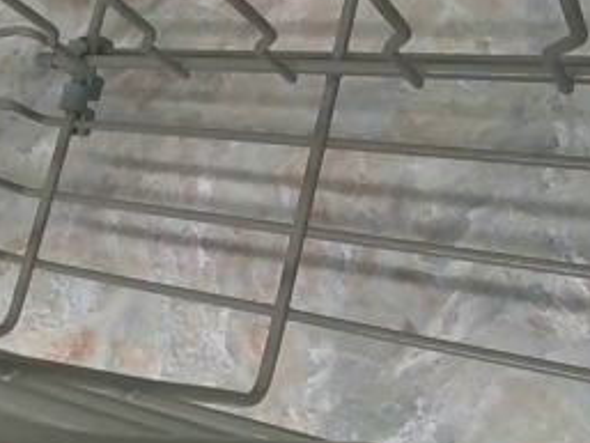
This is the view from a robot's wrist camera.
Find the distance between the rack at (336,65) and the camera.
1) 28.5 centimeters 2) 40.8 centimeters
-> 1
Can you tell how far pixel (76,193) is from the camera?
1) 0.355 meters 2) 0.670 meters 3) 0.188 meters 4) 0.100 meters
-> 1
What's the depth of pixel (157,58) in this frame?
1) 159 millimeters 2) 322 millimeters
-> 2
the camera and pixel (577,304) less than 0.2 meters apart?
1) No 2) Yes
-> 1
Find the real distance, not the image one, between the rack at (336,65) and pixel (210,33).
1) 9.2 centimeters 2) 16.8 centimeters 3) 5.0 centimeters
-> 1
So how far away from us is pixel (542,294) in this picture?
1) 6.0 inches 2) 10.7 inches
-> 2
